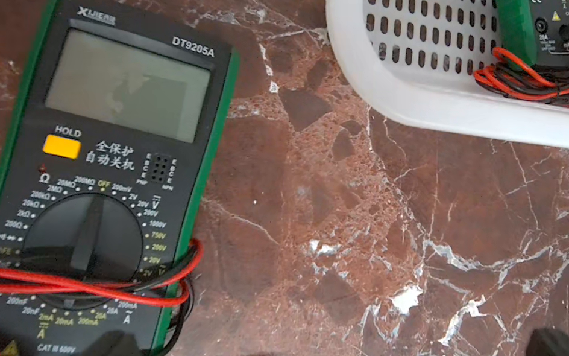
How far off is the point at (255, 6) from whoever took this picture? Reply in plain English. The camera sees the point at (255, 6) at a depth of 9.0 in.
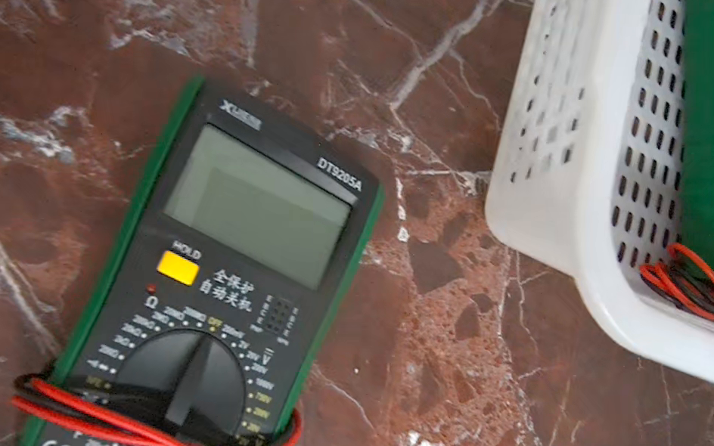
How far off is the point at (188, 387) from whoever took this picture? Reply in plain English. The camera sees the point at (188, 387) at a depth of 6.5 in.
